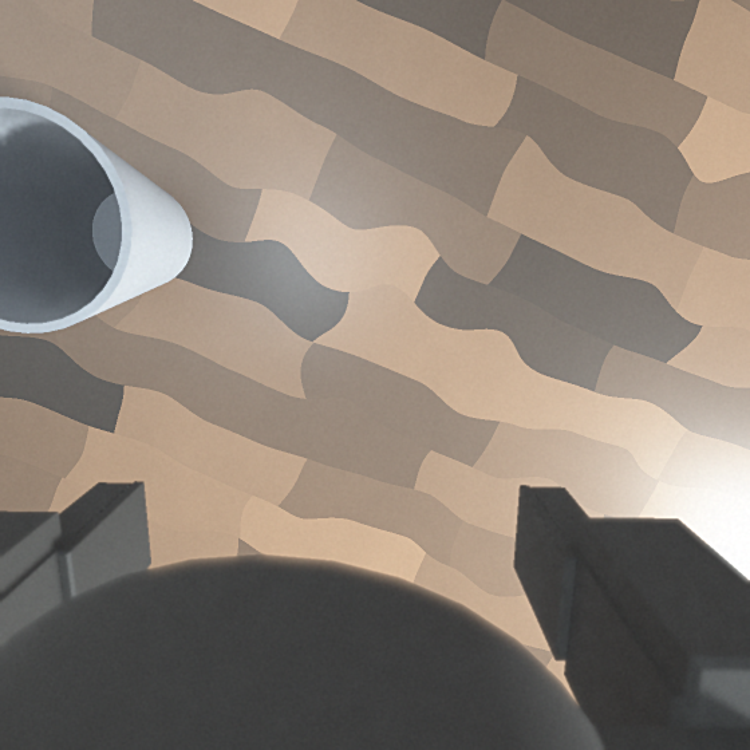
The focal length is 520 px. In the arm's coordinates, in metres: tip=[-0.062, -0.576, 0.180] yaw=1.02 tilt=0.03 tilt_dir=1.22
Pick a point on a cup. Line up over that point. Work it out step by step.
Cup: at (77, 224)
Going straight down, the gripper lands at: (346, 385)
Gap right in the image ≈ -0.121 m
Gap up in the image ≈ 0.076 m
Image right, in the arm's axes = (cos(yaw), sin(yaw)) = (cos(1.02), sin(1.02)) = (0.523, 0.852)
Image up, in the arm's axes = (-sin(yaw), cos(yaw)) = (-0.852, 0.523)
Move = gap right × image right + gap up × image up = -0.121 × (0.523, 0.852) + 0.076 × (-0.852, 0.523) = (-0.128, -0.063) m
Target = tip + move = (-0.062, -0.576) + (-0.128, -0.063) = (-0.190, -0.639) m
Length of the move = √((-0.128)² + (-0.063)²) = 0.143 m
Lined up before moving (within 0.02 m)? 0.143 ≥ 0.02, so no
